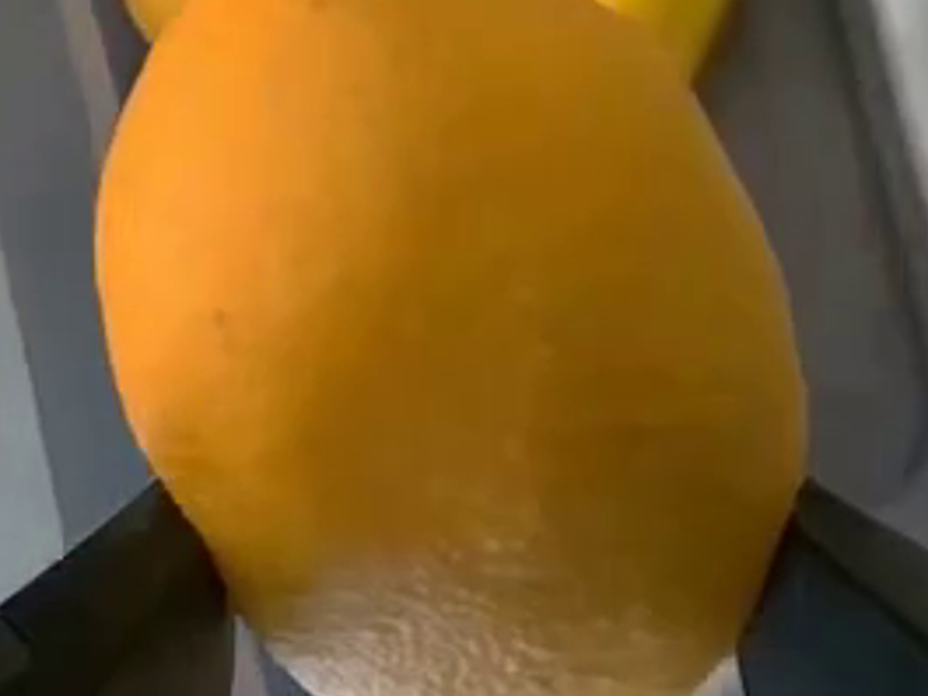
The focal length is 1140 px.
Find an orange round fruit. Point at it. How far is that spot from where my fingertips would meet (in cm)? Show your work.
Where the fingertips would meet: pixel (483, 529), depth ≈ 11.0 cm
Orange round fruit: pixel (442, 323), depth ≈ 7.8 cm
Forward = object depth − fingertip depth = 7.8 − 11.0 = -3.2 cm
Right of the fingertips ≈ -0.6 cm
Down from the fingertips ≈ -2.0 cm
Straight-line distance = √(forward² + right² + down²) = √((-3.2)² + (-0.6)² + (-2.0)²) = 3.8 cm
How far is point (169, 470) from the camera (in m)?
0.085
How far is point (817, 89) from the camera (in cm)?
19.6
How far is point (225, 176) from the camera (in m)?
0.079
